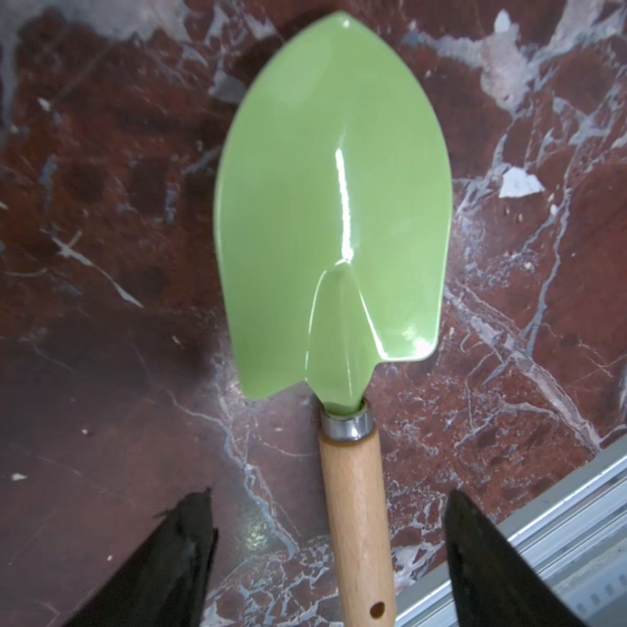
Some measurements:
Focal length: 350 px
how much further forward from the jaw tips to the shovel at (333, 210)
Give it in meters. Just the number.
0.04
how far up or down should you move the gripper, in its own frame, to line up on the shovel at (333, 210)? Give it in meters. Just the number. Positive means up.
0.07
